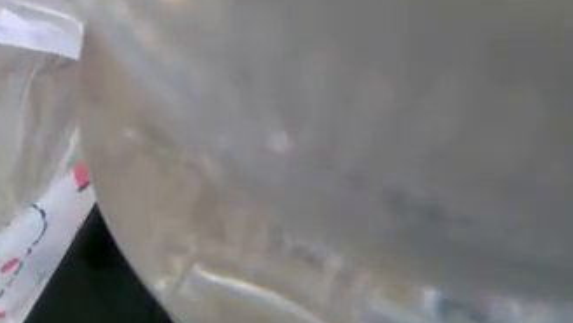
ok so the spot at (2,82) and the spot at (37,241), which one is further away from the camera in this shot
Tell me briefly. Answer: It's the spot at (2,82).
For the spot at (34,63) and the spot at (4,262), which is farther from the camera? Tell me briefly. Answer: The spot at (34,63), it's more distant.
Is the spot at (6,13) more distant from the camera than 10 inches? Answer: Yep
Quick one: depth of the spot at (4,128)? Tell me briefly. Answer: It's 19.6 inches away.
